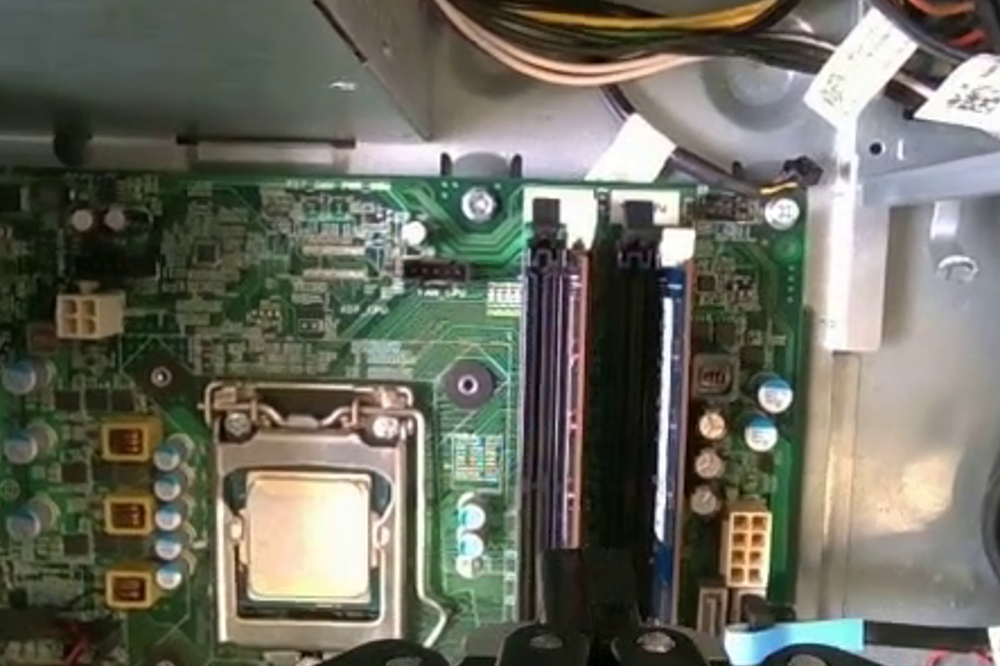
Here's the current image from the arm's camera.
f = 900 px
Operator: What's the silver square processor seen at [303, 545]'s width?
Robot: 3.1 centimeters
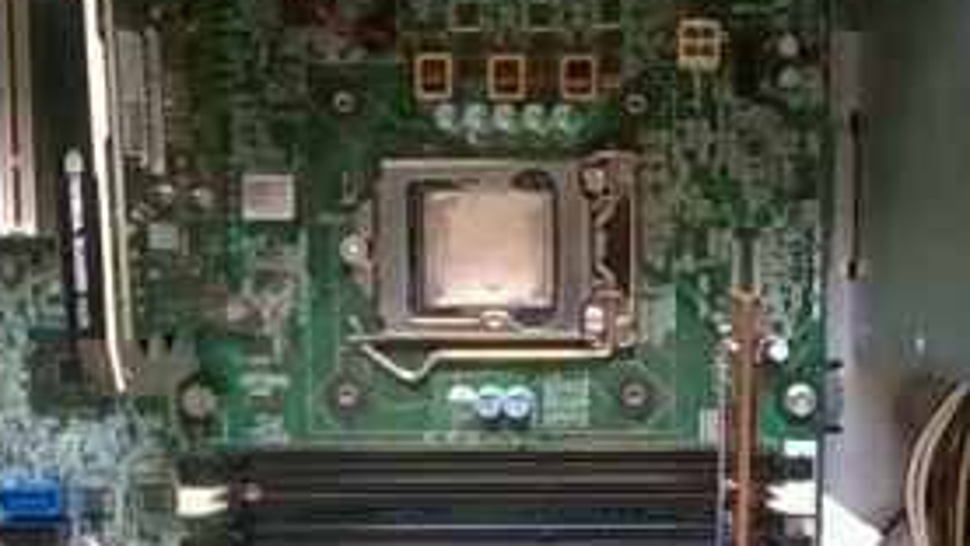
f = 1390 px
Operator: What's the CPU socket seen at [474, 253]'s width?
Robot: 4.6 centimeters
